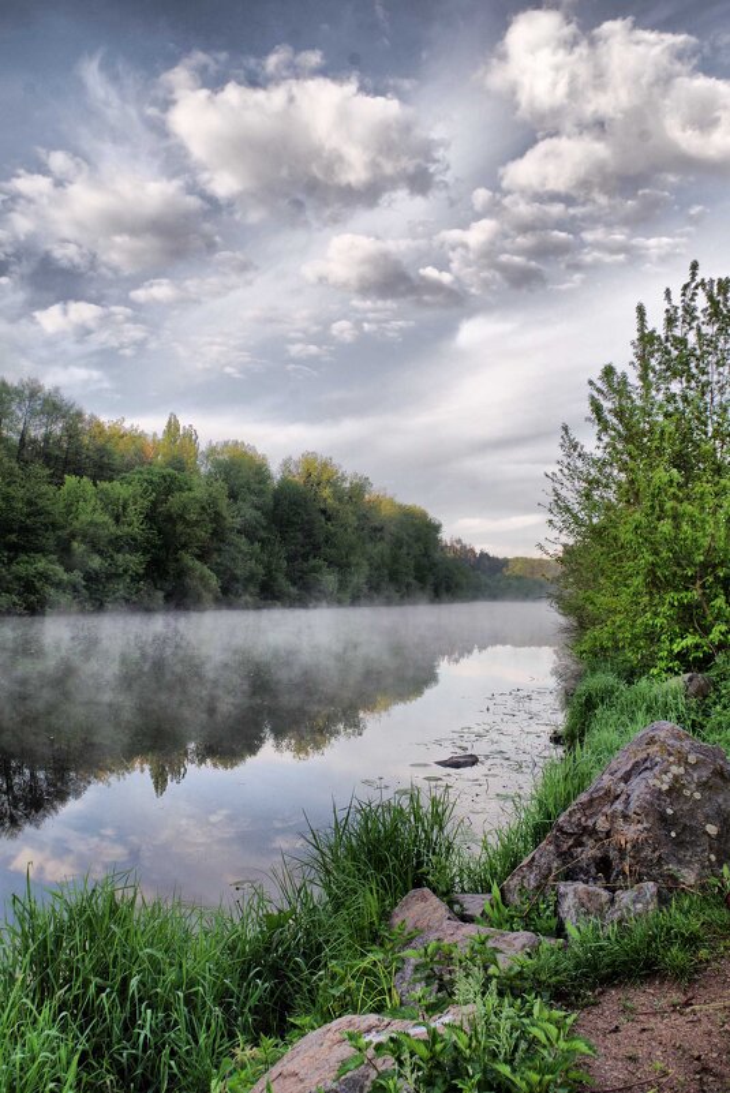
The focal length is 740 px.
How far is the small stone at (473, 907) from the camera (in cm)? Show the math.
Edge pixels: (451, 901), (490, 901)
Actual size ≈ 27.2 cm
Size in the image = 490 - 451 = 39 px
Distance from the camera = focal length * actual size / size in the image = 740 * 27.2 / 39 = 516.1 cm
